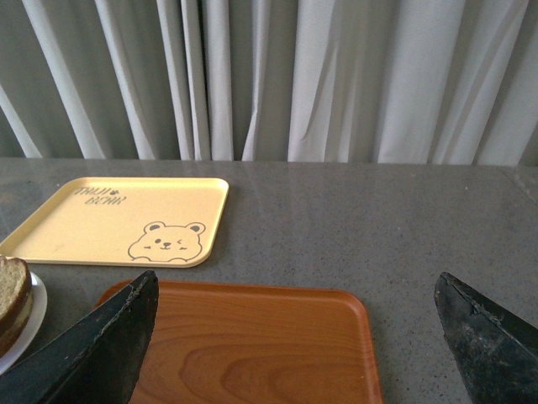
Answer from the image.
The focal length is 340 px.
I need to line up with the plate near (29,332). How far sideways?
Should be 24.8 centimeters left.

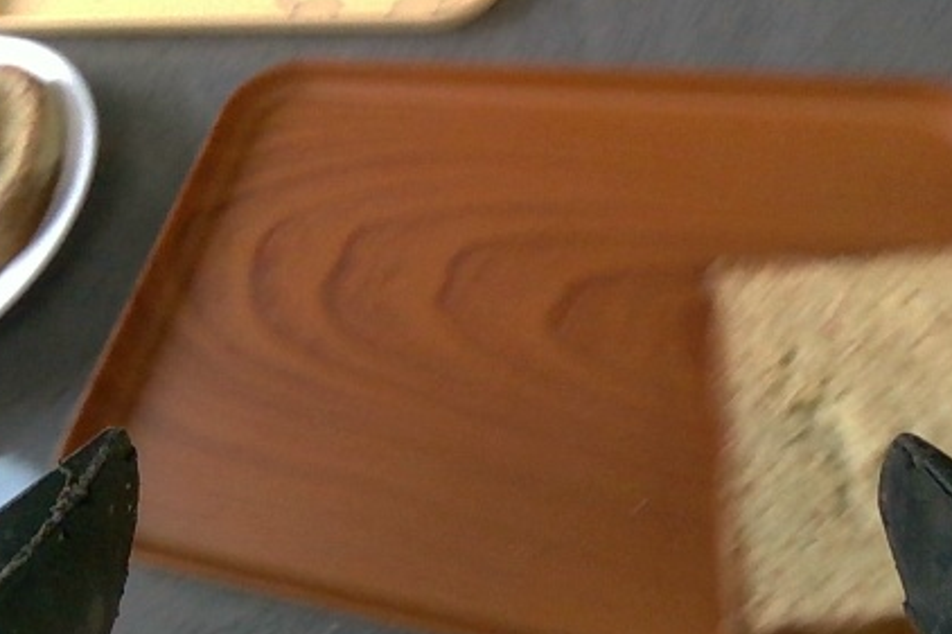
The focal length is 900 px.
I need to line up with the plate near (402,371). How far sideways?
Should be 2.0 centimeters left.

